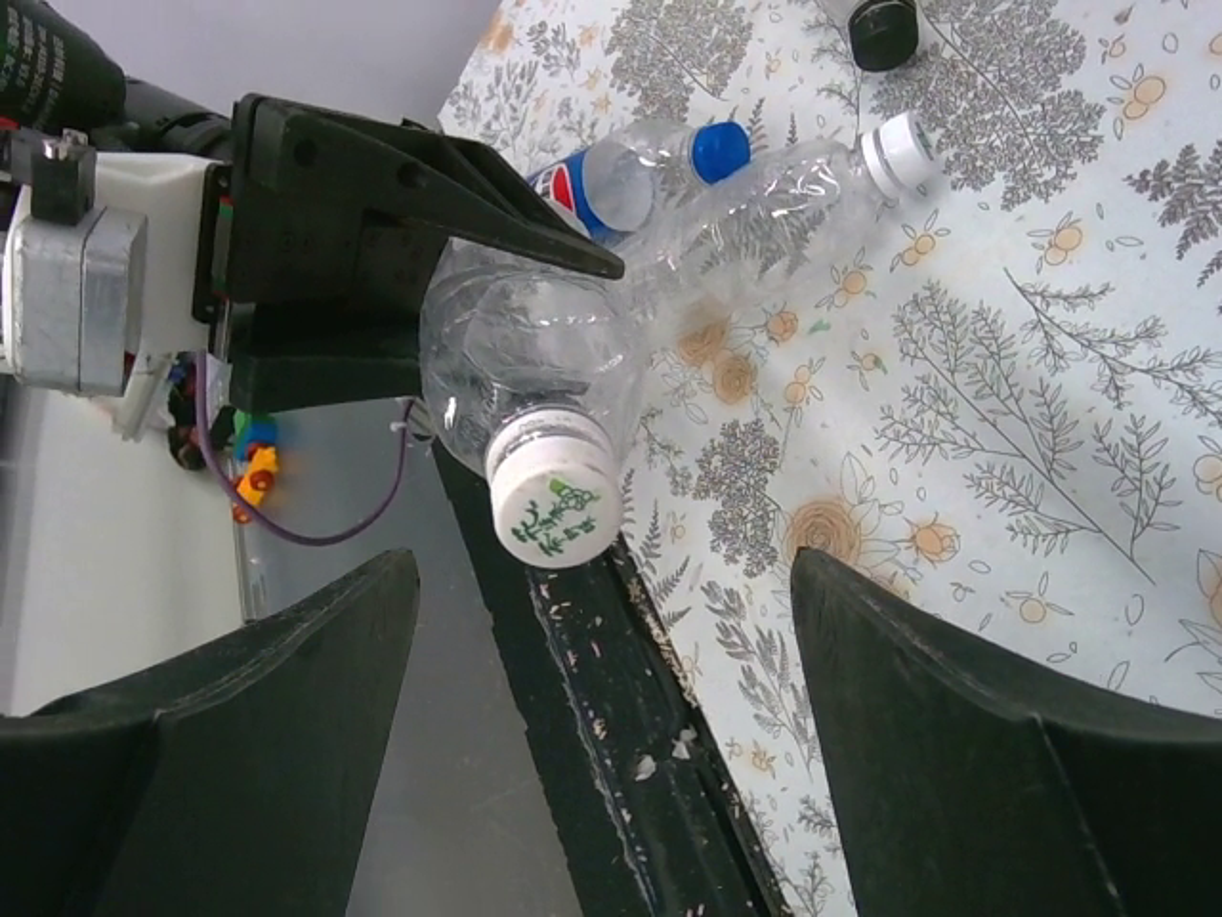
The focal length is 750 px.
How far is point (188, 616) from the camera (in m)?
2.525
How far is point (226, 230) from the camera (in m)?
0.221
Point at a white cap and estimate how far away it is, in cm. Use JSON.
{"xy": [554, 469], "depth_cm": 16.1}
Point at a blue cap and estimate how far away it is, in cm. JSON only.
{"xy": [718, 144], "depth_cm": 39.3}
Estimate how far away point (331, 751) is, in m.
0.103
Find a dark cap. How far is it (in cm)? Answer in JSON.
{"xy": [884, 33], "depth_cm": 34.0}
